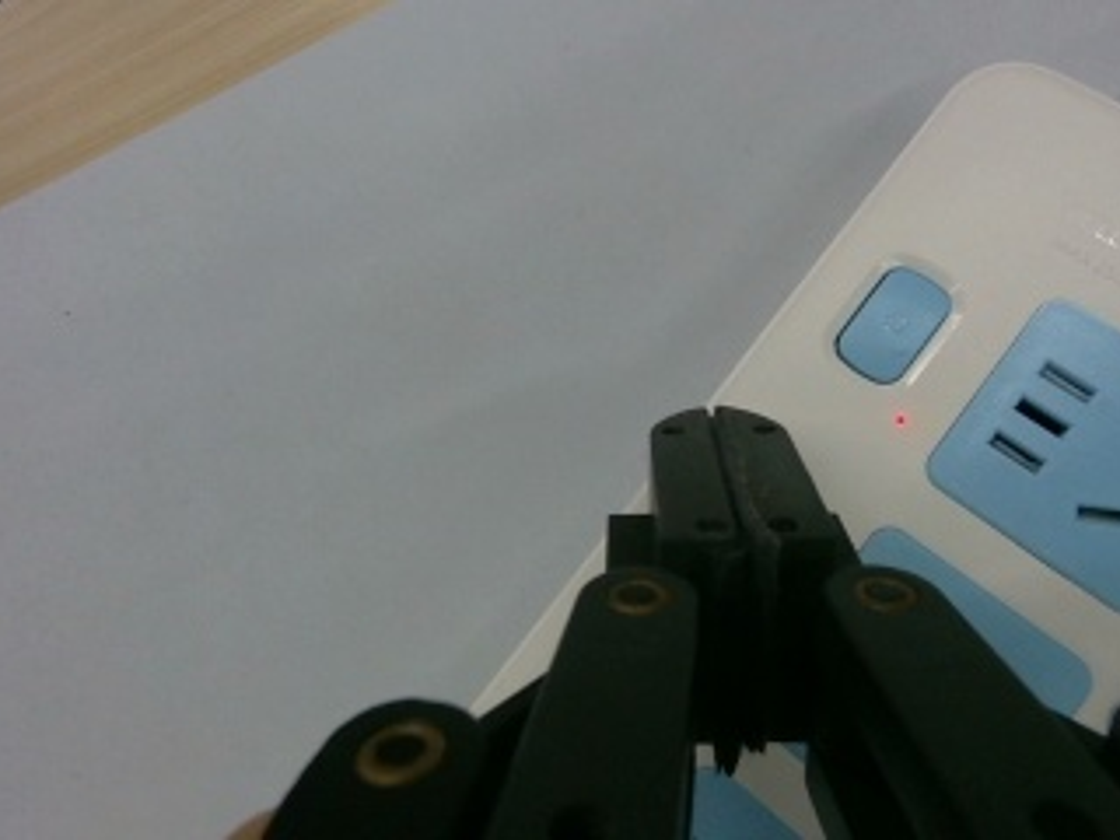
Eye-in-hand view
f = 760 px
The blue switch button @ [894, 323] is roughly 0.011 meters across.
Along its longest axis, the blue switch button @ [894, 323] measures 0.018 meters.
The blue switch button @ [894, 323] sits 0.115 meters from the camera.
